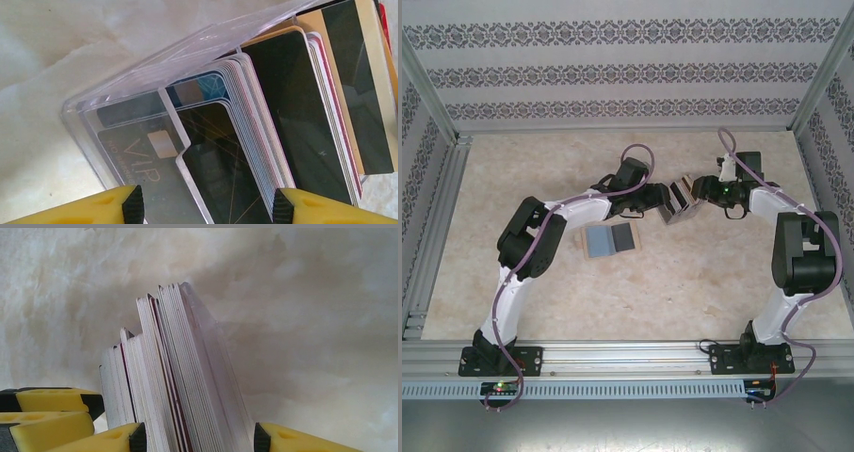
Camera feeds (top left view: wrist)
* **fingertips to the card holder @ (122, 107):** 4.3 centimeters
